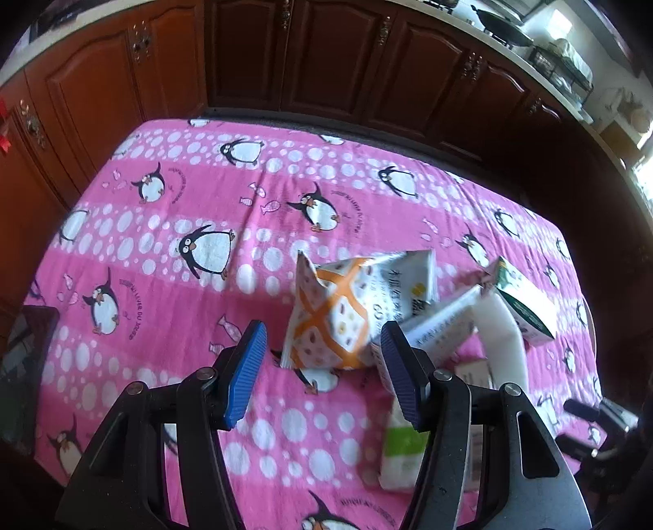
the surface at <340, 332> depth (centimeters) ... 16.0
the pink penguin tablecloth at pixel <172, 228> depth estimate (centimeters) ... 20.7
the surface at <463, 297> vs the dark cabinets at pixel <335, 57> farther ... dark cabinets at pixel <335, 57>
the orange-patterned packet at pixel <327, 322> distance from viewpoint (centimeters) ... 15.7
the surface at <224, 87> range from camera (centimeters) ... 92.7
dist the pink penguin tablecloth at pixel <172, 228> to the dark cabinets at pixel <335, 57> (centimeters) ... 106.8
